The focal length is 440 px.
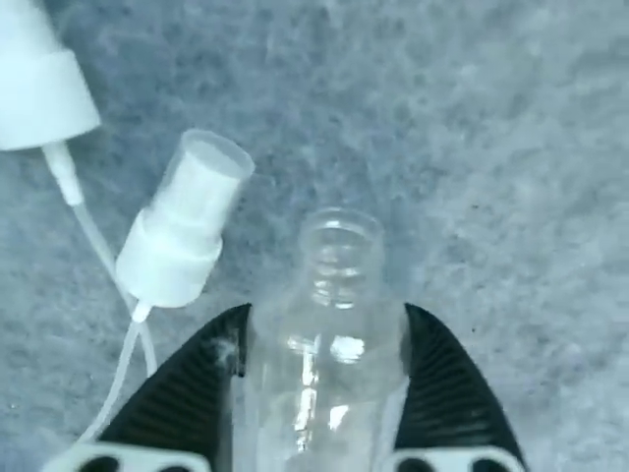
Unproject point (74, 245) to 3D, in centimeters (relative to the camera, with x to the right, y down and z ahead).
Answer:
(-7.4, 0.3, 13.1)

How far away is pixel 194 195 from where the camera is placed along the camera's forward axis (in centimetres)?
10.0

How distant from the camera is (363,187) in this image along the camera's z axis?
11.2cm

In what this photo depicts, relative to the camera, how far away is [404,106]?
0.331 ft

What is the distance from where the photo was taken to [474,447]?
0.078 meters

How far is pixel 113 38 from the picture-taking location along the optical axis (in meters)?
0.100

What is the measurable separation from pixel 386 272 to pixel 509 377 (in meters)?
0.055

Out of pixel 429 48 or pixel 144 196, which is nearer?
pixel 429 48

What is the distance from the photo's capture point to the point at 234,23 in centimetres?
9.6

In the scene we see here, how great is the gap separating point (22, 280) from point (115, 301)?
0.030 metres

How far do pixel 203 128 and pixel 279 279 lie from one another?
4.6 centimetres

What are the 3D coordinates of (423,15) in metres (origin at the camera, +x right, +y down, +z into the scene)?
(0.020, -0.046, 0.092)

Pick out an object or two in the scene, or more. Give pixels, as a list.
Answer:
- clear bottle [335, 275]

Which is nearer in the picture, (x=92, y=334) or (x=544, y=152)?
(x=544, y=152)

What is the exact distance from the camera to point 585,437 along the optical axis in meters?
0.147

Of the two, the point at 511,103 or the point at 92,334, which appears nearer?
the point at 511,103

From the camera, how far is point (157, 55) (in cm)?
10.1

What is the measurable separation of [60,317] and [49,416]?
0.185 feet
